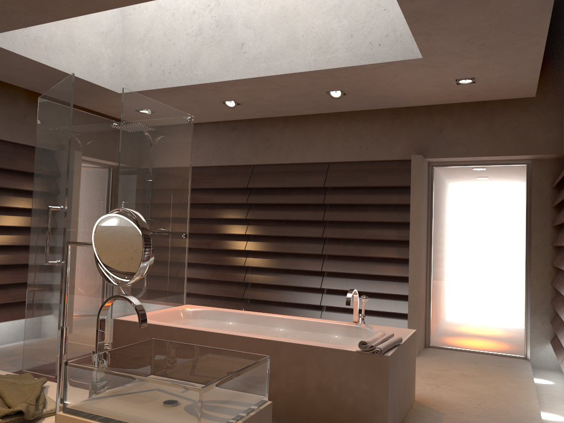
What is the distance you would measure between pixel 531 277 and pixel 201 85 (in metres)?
3.72

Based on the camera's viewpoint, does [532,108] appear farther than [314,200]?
No

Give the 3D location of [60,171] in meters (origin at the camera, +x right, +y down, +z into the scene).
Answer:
(-1.54, -0.28, 3.40)

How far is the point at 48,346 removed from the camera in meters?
3.39

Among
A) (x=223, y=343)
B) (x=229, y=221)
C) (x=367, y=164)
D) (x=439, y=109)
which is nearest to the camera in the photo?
(x=223, y=343)

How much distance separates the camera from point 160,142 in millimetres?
4023

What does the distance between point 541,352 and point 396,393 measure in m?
2.69

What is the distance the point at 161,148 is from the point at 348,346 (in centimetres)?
222

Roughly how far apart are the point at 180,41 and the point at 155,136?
1.17m

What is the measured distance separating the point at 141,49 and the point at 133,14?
392 millimetres

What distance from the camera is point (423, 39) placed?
330 centimetres

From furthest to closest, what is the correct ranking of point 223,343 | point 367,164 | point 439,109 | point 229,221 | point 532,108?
point 229,221 → point 367,164 → point 439,109 → point 532,108 → point 223,343

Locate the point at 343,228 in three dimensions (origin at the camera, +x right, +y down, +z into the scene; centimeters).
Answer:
(68, 19, 542)

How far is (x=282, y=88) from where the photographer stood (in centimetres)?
451

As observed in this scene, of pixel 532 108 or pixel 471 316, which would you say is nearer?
pixel 532 108

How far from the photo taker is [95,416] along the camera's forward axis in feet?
3.83

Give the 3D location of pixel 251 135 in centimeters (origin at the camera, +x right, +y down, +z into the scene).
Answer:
(-38, -94, 601)

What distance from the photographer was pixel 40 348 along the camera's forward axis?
3.53 m

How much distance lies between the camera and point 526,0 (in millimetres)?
2719

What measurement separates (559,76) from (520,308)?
2287 millimetres

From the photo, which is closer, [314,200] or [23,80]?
[23,80]

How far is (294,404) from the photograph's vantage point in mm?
2922

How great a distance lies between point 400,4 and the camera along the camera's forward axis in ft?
9.26
